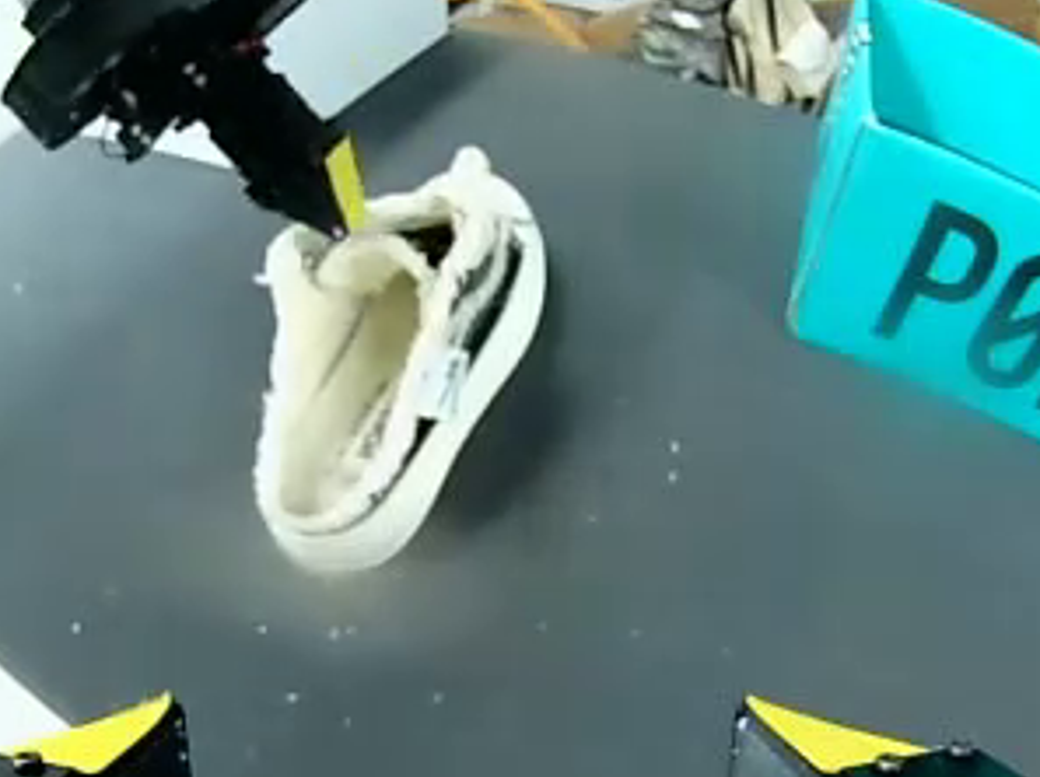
1. Quick check: is the shoe at (411, 316) less than 20 centimetres wide?
yes
2. Given the shoe at (411, 316), is the teal box at (1027, 246) left or right of it in the image?
right
